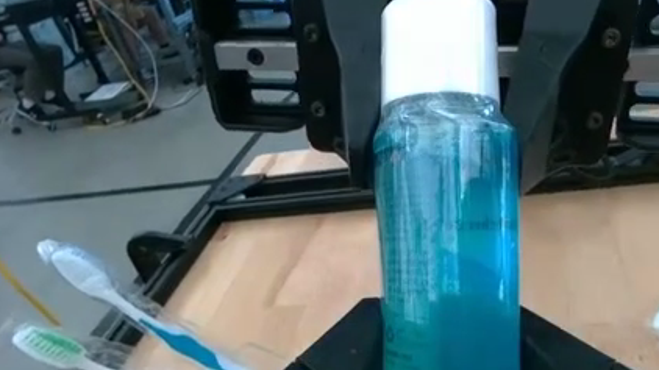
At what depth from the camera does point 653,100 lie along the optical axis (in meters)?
0.161

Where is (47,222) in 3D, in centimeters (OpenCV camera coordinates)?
(-152.6, 21.4, 293.9)

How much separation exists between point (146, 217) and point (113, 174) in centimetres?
80.2

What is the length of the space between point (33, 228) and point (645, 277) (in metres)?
3.128

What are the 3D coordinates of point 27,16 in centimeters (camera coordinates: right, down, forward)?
(-214.7, -119.7, 400.6)

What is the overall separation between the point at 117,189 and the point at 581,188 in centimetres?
297.3

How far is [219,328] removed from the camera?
46.9cm

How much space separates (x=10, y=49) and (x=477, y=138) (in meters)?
4.939

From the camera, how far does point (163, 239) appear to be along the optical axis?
1.888ft

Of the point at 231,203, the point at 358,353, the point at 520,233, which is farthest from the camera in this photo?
the point at 231,203

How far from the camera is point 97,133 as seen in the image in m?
4.105

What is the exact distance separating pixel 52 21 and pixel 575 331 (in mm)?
4960

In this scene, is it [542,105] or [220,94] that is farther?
[220,94]

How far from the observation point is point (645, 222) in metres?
0.434

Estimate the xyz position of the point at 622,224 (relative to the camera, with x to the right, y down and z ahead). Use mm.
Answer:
(273, 35, 441)

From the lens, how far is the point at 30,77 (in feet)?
14.321

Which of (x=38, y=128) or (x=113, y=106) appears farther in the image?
(x=38, y=128)

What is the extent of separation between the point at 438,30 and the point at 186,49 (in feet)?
15.476

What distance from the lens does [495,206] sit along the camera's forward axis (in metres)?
0.086

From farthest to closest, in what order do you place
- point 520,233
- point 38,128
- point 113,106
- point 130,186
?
point 38,128, point 113,106, point 130,186, point 520,233

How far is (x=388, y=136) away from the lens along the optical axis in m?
0.095

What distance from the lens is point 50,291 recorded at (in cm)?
230.0

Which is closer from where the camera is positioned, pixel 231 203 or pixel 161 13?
pixel 231 203
